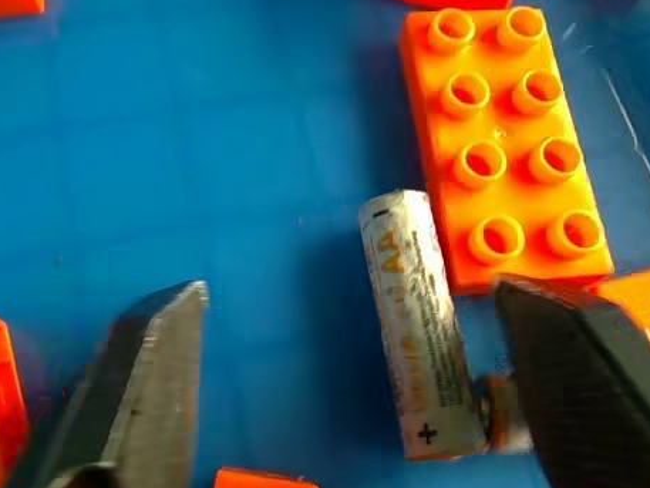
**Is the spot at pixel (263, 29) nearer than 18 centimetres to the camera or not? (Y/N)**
Y

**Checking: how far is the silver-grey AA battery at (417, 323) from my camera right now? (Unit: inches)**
Close to 3.9 inches.

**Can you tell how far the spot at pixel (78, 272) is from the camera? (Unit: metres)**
0.104 metres.

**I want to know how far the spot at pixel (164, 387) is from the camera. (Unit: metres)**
Close to 0.076 metres.

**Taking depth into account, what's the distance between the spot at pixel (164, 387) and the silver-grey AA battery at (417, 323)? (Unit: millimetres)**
roughly 45 millimetres

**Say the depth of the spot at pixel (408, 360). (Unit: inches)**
Around 3.9 inches.

